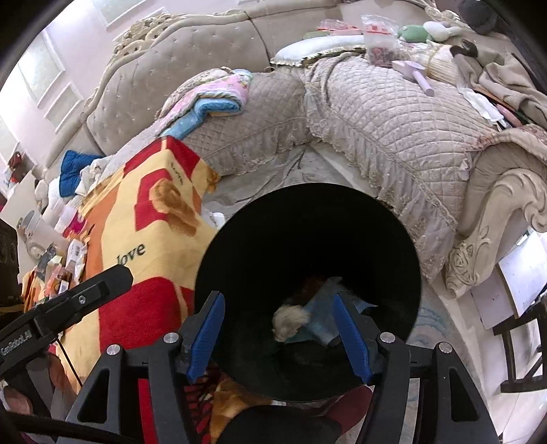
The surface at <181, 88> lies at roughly 80.0 centimeters from the camera.
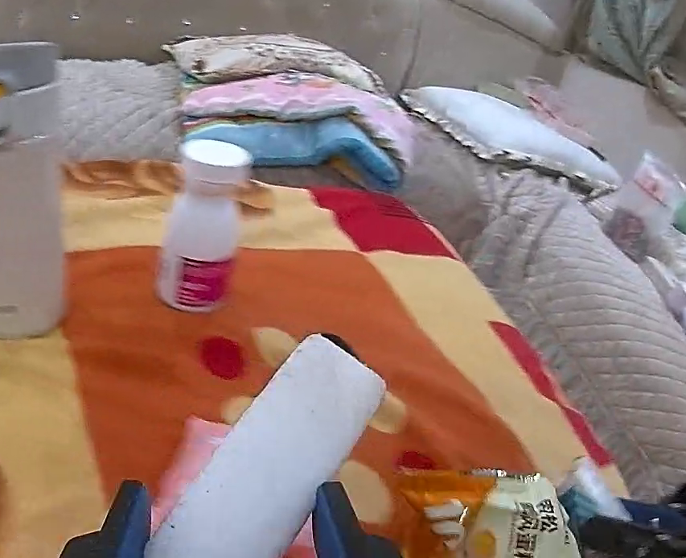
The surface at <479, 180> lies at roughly 133.3 centimeters from the camera.
